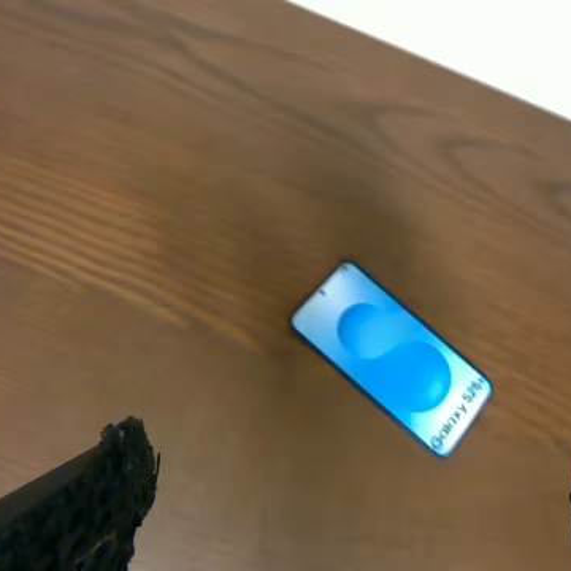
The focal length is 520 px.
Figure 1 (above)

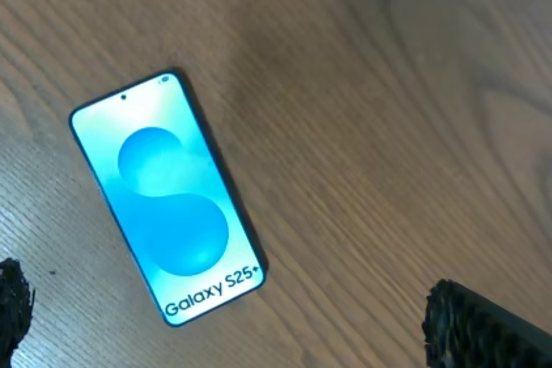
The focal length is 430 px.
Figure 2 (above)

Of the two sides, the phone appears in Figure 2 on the left.
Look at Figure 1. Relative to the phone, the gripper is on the left.
